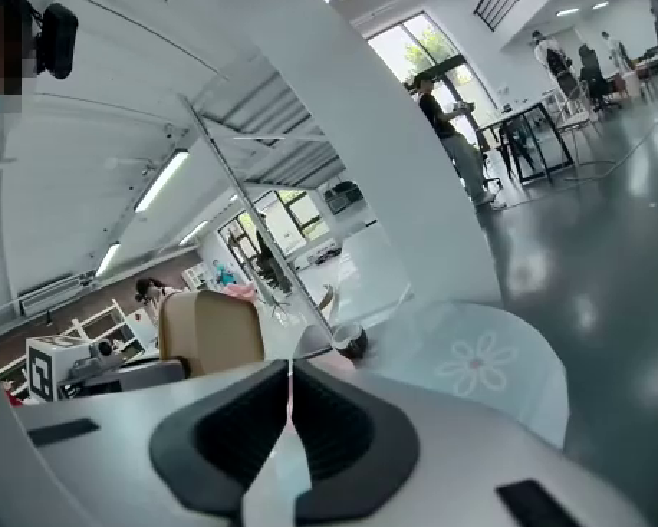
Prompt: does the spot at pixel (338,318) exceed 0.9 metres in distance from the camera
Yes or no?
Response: Yes

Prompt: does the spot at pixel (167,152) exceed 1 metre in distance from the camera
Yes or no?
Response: Yes

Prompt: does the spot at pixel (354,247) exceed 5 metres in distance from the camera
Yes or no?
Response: No

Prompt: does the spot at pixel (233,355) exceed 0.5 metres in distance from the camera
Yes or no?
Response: No

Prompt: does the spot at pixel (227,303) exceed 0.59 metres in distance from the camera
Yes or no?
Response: No

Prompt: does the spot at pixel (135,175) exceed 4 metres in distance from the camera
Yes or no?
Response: No

